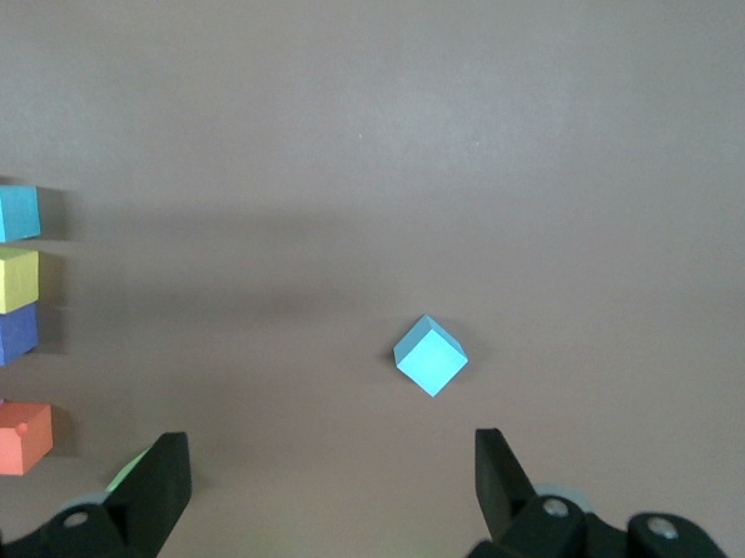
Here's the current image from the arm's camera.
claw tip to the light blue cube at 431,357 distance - 406 mm.
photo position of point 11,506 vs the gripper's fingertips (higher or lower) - Lower.
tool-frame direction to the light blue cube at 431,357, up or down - Down.
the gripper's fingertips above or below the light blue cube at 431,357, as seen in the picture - Below.
